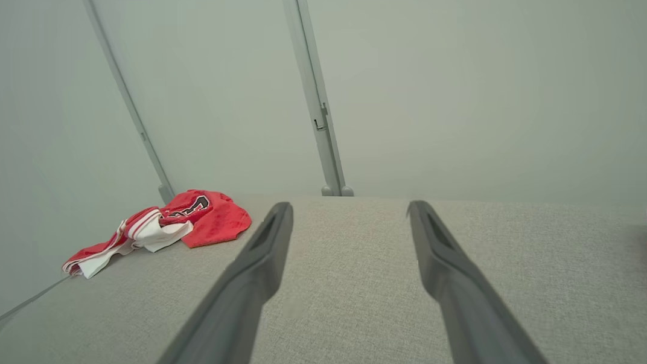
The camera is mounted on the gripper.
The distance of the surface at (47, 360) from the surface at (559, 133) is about 84.9 centimetres.
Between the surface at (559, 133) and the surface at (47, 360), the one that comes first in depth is the surface at (47, 360).
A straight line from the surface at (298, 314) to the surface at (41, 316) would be 41.1 centimetres long.
